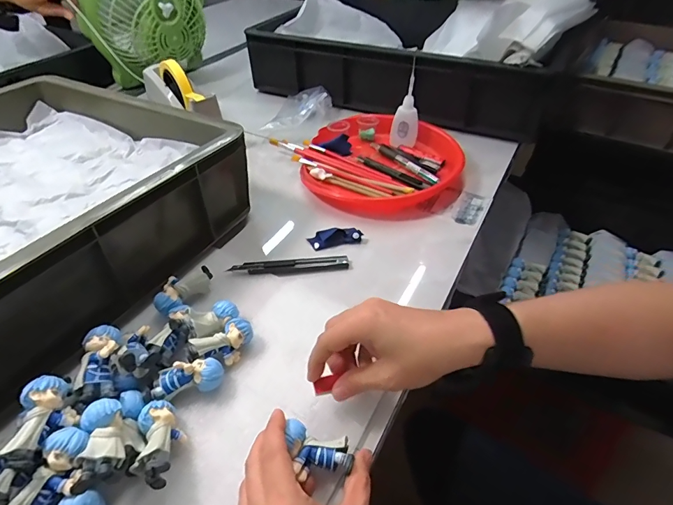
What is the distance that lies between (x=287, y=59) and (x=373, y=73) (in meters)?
0.18

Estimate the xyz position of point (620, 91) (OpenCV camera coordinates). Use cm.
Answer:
(54.6, -30.9, 75.5)

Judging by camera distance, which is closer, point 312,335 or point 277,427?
point 277,427

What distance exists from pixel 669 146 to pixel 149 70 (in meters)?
0.97

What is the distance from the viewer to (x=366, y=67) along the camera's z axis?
707 millimetres

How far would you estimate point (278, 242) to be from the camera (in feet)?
1.71

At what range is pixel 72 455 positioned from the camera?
0.27m

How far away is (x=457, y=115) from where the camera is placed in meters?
0.69

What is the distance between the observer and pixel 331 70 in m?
0.74

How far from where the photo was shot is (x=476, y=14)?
841mm

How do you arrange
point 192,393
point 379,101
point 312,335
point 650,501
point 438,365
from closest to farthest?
1. point 438,365
2. point 192,393
3. point 312,335
4. point 650,501
5. point 379,101

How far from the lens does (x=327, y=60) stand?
72.8 cm

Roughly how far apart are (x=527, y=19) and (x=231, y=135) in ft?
1.68

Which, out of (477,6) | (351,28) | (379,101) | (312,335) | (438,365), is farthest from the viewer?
(351,28)

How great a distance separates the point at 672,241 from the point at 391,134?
0.66m

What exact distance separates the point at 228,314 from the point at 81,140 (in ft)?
1.27

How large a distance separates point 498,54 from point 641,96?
337mm

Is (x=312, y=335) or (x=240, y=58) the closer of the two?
(x=312, y=335)

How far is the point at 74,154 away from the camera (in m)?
0.54

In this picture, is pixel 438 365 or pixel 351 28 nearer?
pixel 438 365

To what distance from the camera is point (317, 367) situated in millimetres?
314

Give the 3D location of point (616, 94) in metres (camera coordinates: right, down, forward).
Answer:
(0.537, -0.303, 0.753)

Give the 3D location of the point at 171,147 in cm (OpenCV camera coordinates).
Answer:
(-22.2, -14.1, 52.9)
